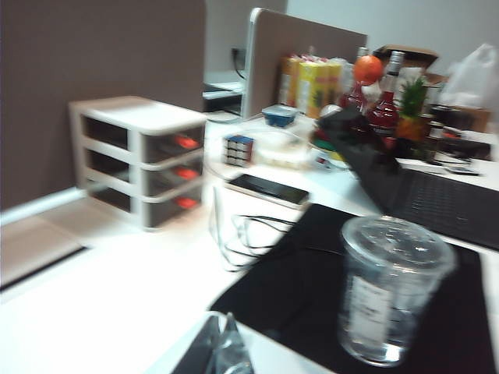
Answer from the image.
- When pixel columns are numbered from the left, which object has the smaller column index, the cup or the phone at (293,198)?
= the phone
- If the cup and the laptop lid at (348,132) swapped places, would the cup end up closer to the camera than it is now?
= no
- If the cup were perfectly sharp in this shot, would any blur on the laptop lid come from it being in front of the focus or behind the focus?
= behind the focus
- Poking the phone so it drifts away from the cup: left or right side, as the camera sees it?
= right
